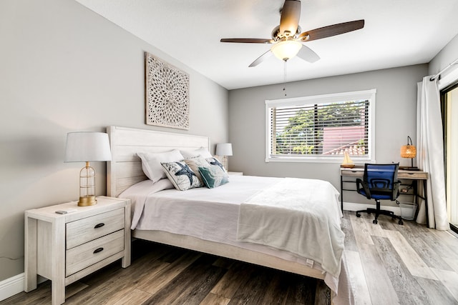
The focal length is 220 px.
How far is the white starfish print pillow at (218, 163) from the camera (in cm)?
312.4
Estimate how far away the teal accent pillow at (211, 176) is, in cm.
262.1
